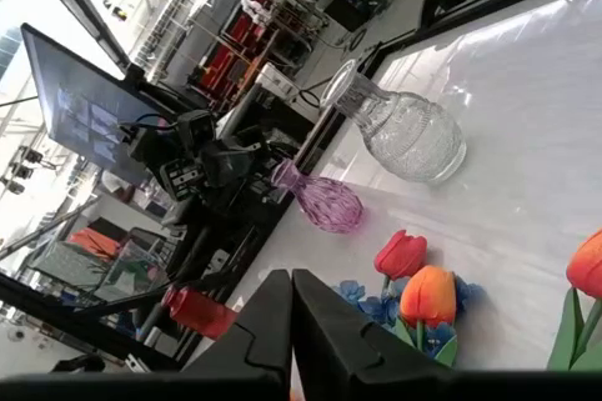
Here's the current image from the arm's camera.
lateral and vertical TCP move to the green stem at (601,304) - 6 inches right, 2 inches down
